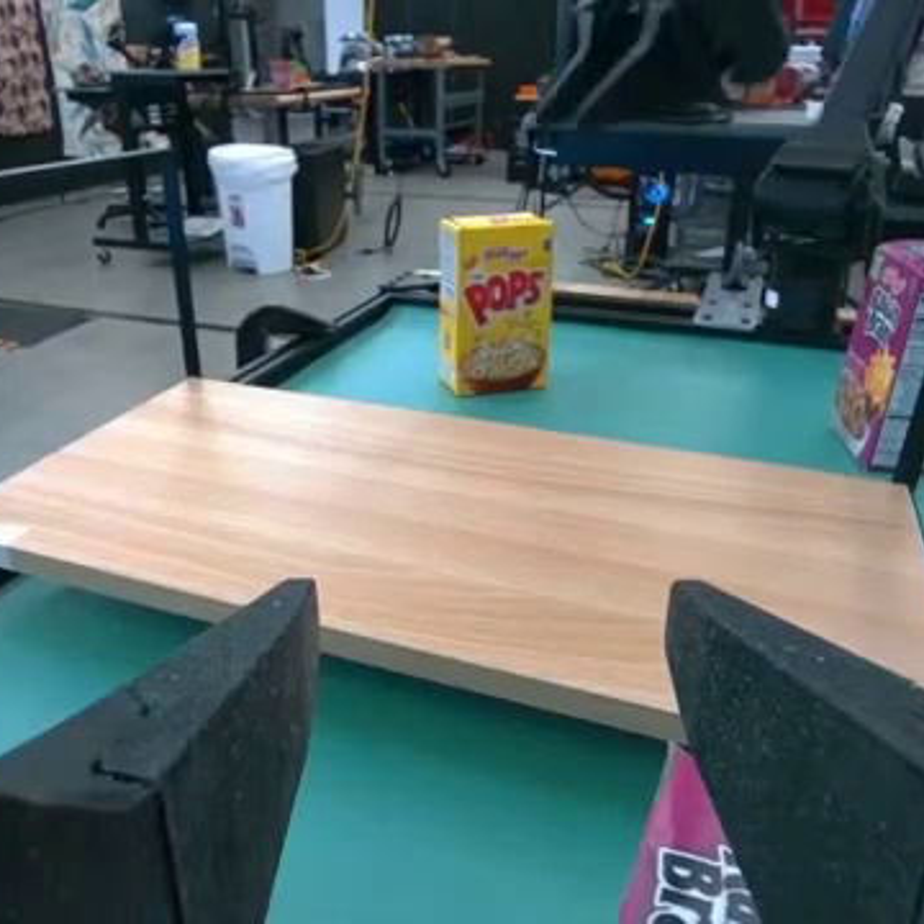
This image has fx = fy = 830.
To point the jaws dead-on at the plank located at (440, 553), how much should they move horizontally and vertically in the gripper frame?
0.3 centimetres left; 9.2 centimetres down
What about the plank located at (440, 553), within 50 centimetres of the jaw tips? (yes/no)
yes
